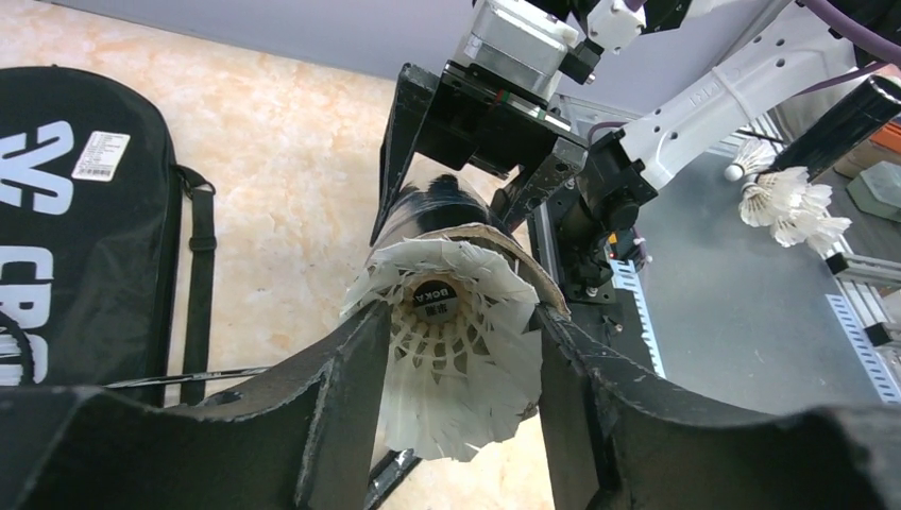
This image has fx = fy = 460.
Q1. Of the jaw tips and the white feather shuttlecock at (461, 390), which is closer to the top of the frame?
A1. the jaw tips

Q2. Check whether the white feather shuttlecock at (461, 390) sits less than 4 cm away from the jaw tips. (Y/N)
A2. Y

